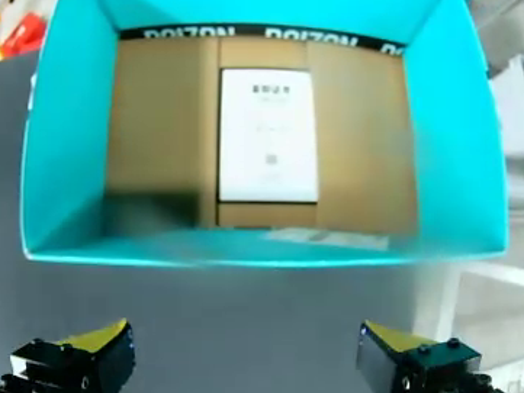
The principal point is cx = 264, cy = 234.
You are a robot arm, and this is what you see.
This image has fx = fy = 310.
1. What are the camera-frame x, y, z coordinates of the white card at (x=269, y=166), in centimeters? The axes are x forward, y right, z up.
(34.7, 2.3, 6.3)
